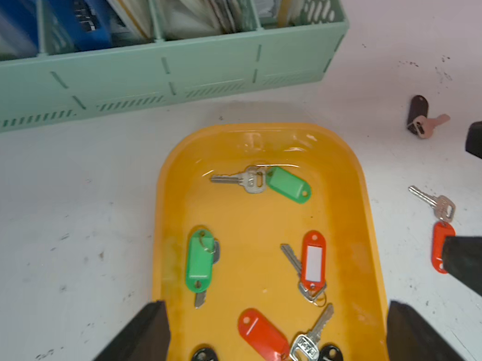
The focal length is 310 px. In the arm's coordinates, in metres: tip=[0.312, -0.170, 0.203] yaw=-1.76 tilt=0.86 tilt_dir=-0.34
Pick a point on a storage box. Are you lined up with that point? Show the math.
Storage box: at (262, 129)
Spot straight below the gripper: (237, 295)
Offset right in the image ≈ 0.012 m
Offset up in the image ≈ 0.121 m
Image right, in the arm's axes = (cos(yaw), sin(yaw)) = (cos(-1.76), sin(-1.76)) = (-0.188, -0.982)
Image up, in the arm's axes = (-sin(yaw), cos(yaw)) = (0.982, -0.188)
Move = offset right * image right + offset up * image up = 0.012 * (-0.188, -0.982) + 0.121 * (0.982, -0.188) = (0.117, -0.035) m
New position = tip + move = (0.312, -0.170) + (0.117, -0.035) = (0.429, -0.205) m
Distance to move = sqrt(0.117^2 + (-0.035)^2) = 0.122 m
Lined up (within 0.02 m)? 0.122 >= 0.02, so no
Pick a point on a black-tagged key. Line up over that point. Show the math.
Black-tagged key: at (417, 113)
Spot straight below the gripper: (237, 295)
Offset right in the image ≈ 0.203 m
Offset up in the image ≈ 0.182 m
Image right, in the arm's axes = (cos(yaw), sin(yaw)) = (cos(-1.76), sin(-1.76)) = (-0.188, -0.982)
Image up, in the arm's axes = (-sin(yaw), cos(yaw)) = (0.982, -0.188)
Move = offset right * image right + offset up * image up = 0.203 * (-0.188, -0.982) + 0.182 * (0.982, -0.188) = (0.141, -0.234) m
New position = tip + move = (0.312, -0.170) + (0.141, -0.234) = (0.453, -0.404) m
Distance to move = sqrt(0.141^2 + (-0.234)^2) = 0.273 m
Lined up before the move (within 0.02 m)? 0.273 >= 0.02, so no
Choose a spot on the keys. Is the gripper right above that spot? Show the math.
Keys: at (311, 260)
Spot straight below the gripper: (237, 295)
Offset right in the image ≈ 0.067 m
Offset up in the image ≈ 0.027 m
Image right, in the arm's axes = (cos(yaw), sin(yaw)) = (cos(-1.76), sin(-1.76)) = (-0.188, -0.982)
Image up, in the arm's axes = (-sin(yaw), cos(yaw)) = (0.982, -0.188)
Move = offset right * image right + offset up * image up = 0.067 * (-0.188, -0.982) + 0.027 * (0.982, -0.188) = (0.014, -0.071) m
New position = tip + move = (0.312, -0.170) + (0.014, -0.071) = (0.326, -0.241) m
Distance to move = sqrt(0.014^2 + (-0.071)^2) = 0.072 m
Lined up (within 0.02 m)? 0.072 >= 0.02, so no
